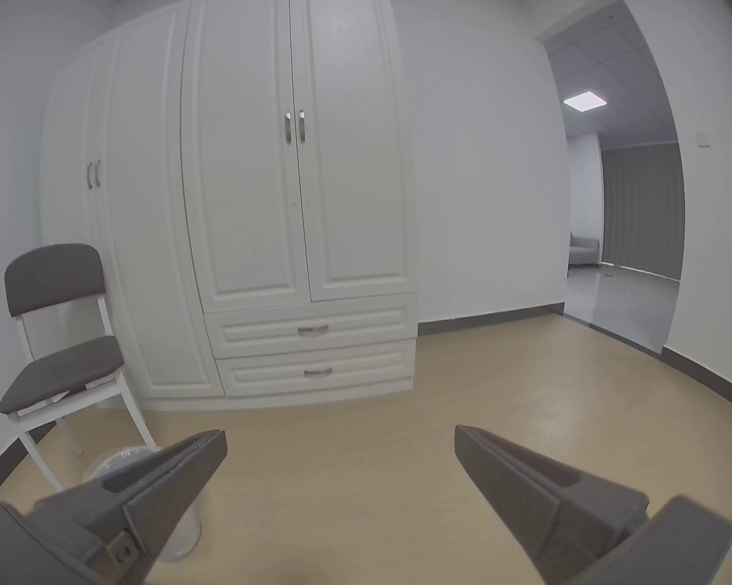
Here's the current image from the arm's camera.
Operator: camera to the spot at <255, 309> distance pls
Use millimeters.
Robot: 807
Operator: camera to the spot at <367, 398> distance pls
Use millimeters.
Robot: 993
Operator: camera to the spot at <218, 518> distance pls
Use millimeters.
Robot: 421
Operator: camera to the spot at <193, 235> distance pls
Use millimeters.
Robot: 703
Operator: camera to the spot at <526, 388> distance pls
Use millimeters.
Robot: 982
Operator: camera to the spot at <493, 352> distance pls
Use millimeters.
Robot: 1337
